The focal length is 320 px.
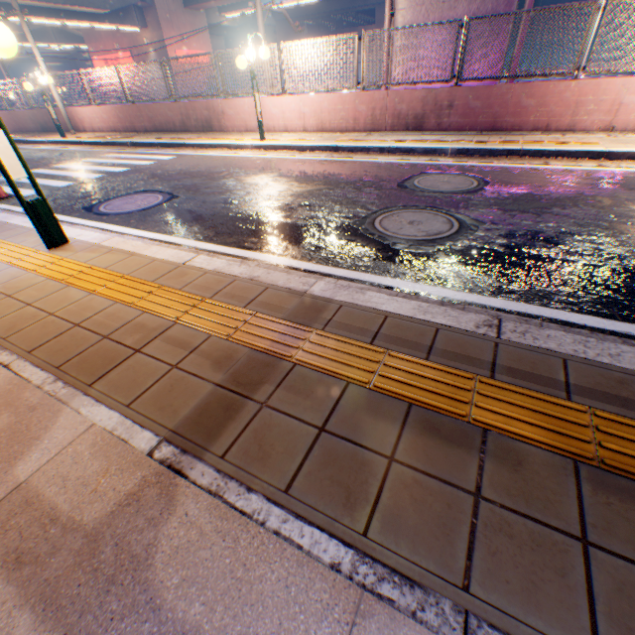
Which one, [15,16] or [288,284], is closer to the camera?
[288,284]

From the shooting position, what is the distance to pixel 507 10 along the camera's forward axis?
794cm

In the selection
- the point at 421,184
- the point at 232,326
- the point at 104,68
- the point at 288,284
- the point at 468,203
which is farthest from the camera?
the point at 104,68

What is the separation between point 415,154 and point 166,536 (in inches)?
324

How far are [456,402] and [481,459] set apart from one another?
0.30 meters

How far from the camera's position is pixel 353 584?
3.48ft

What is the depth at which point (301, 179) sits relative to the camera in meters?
6.41

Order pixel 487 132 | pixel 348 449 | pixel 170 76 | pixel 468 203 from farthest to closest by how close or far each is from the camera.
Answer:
1. pixel 170 76
2. pixel 487 132
3. pixel 468 203
4. pixel 348 449

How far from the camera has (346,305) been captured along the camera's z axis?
2.37m

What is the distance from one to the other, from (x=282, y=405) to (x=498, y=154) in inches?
294

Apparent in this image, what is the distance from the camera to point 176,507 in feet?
4.24

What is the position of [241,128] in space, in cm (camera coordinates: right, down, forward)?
(-269, -669, 1124)

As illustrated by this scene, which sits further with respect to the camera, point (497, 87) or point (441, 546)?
point (497, 87)

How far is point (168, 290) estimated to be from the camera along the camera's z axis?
2.69 meters

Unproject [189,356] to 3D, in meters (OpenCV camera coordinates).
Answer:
(-0.82, 0.25, 2.02)

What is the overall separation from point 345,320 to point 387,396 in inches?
27.2

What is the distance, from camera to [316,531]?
1.19 m

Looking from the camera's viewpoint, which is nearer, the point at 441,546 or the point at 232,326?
the point at 441,546

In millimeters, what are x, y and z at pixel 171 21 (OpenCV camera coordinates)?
(-14152, -28640, 30703)

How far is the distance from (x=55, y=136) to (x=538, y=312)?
20.7 metres

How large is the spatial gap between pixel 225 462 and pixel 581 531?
140cm

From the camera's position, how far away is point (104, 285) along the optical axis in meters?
2.82

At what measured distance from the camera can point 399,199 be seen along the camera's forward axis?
4.96 m
